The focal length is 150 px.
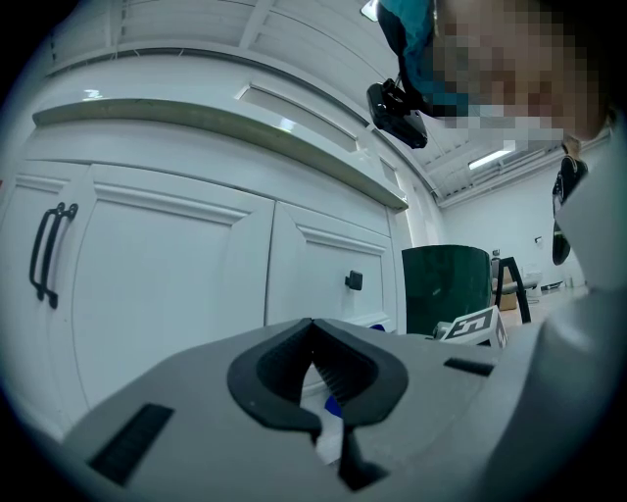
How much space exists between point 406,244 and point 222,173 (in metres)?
2.339

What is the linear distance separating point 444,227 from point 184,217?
4908 millimetres

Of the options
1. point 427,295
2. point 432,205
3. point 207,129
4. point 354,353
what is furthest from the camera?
point 432,205

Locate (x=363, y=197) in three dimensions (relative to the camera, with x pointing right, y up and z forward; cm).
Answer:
(12.5, 11.8, 32.9)

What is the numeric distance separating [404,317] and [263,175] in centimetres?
43.4

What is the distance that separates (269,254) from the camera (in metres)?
0.182

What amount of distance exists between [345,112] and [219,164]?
8.204 ft

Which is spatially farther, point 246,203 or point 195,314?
point 246,203

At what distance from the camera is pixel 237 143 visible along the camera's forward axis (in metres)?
0.188

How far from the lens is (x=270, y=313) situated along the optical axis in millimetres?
165

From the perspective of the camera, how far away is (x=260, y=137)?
7.68 inches

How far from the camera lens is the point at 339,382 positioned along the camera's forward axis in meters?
0.071

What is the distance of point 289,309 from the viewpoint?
7.04 inches

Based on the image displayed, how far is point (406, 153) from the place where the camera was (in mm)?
2228

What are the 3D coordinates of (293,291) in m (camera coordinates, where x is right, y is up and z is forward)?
(-0.024, -0.058, 0.187)

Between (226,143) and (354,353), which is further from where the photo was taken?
(226,143)

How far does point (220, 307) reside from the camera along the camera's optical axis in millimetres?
141

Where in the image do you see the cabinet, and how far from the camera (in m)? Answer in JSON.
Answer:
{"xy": [176, 275], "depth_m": 0.124}
